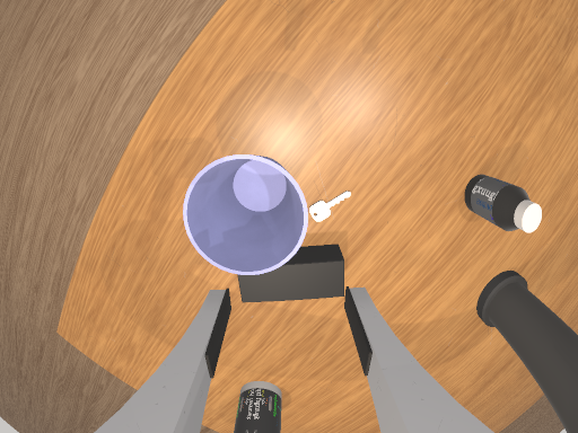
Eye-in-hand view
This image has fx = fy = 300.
the point at [497, 10] z-depth ... 24.4 cm
the box @ [299, 277] to the bottle @ [502, 204] dist ... 22.2 cm
the cup @ [245, 214] to the key @ [324, 206] dist ... 8.4 cm
the key @ [324, 206] depth value ... 31.8 cm
depth at the box @ [299, 277] ... 30.0 cm
which nearer the cup @ [245, 214] vs the point at [463, 323] ... the cup @ [245, 214]
the point at [576, 51] vs the point at [64, 316] closest ... the point at [576, 51]
